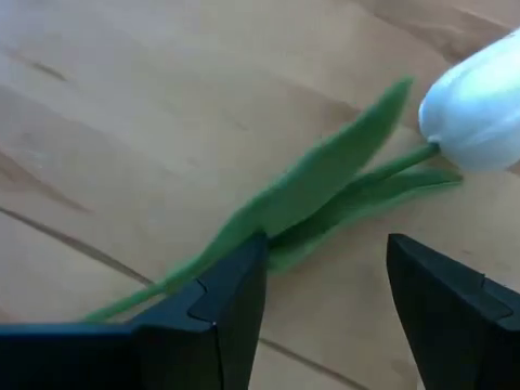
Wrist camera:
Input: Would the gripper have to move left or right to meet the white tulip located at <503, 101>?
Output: right
